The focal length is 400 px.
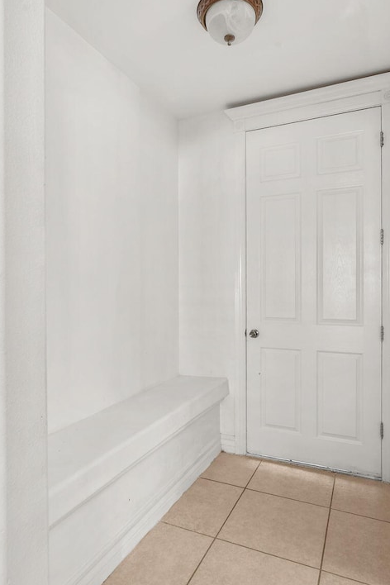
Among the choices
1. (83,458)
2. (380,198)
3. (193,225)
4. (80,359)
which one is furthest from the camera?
(193,225)

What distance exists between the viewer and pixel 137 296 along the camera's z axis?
2.53 metres

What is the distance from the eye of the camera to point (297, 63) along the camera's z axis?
231 centimetres

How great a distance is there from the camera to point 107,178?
2246 mm

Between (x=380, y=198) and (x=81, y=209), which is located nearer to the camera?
(x=81, y=209)

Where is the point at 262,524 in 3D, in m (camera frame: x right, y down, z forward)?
(0.34, 1.16, 2.02)

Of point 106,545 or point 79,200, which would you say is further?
point 79,200

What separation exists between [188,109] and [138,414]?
2142mm

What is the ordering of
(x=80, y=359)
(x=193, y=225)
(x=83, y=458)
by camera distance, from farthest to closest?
(x=193, y=225) > (x=80, y=359) > (x=83, y=458)

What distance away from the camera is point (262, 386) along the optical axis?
282 cm

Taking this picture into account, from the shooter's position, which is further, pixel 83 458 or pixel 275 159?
pixel 275 159

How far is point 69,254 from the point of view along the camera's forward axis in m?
1.96

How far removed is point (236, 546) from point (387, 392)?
4.21ft

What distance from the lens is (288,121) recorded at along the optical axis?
2.69m

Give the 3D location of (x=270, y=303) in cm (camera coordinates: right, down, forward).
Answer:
(52, 8, 278)

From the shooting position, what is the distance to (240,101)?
2801 mm

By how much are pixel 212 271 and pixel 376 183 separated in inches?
47.8

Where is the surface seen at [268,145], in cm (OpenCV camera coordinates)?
(51, -102, 277)

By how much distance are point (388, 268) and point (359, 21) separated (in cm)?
133

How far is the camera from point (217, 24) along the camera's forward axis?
70.6 inches

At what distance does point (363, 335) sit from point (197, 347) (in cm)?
115

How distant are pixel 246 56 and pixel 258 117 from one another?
22.4 inches

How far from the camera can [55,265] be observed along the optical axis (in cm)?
187
